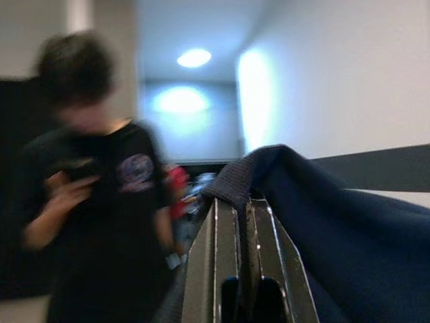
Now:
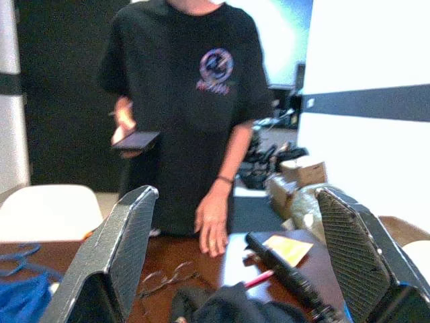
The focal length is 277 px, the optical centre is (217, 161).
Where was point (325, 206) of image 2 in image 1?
on the gripper
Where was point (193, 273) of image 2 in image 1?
out of view
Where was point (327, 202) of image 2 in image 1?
on the gripper
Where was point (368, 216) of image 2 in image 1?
on the gripper
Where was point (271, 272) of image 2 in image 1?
out of view
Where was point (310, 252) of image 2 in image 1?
out of view
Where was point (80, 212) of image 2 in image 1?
out of view
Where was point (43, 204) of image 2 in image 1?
out of view
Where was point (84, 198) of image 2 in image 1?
out of view
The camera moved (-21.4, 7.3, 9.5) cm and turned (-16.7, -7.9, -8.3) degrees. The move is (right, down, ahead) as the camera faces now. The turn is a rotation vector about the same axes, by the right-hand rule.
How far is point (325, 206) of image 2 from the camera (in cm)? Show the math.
Match in image 1: it moves with the camera, so can't triangulate
Depth by eye ≈ 10.8 cm
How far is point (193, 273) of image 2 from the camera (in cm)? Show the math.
Match in image 1: out of view, so can't triangulate
Depth by eye ≈ 62.0 cm
